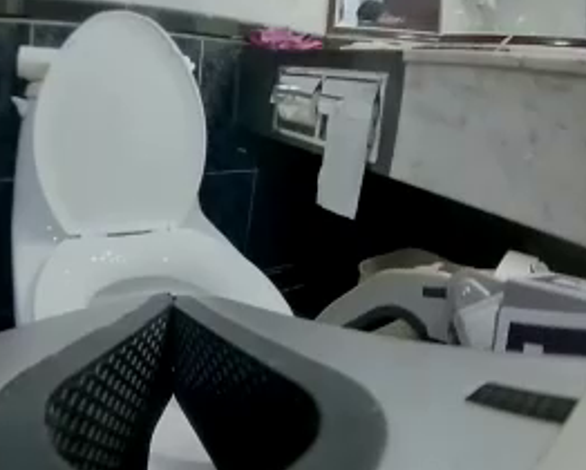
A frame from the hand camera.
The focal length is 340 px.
With the spot at pixel (195,305) as zero, what's the depth of the spot at pixel (57,153)? Reply in plain English.
The spot at pixel (57,153) sits 386 millimeters further back.
With the spot at pixel (213,307) as zero, what's the depth of the spot at pixel (238,155)? Reply in plain English.
The spot at pixel (238,155) sits 942 millimeters further back.
With the spot at pixel (173,318) as zero, what's the depth of the spot at pixel (298,117)? Reply in plain English.
The spot at pixel (298,117) sits 677 millimeters further back.
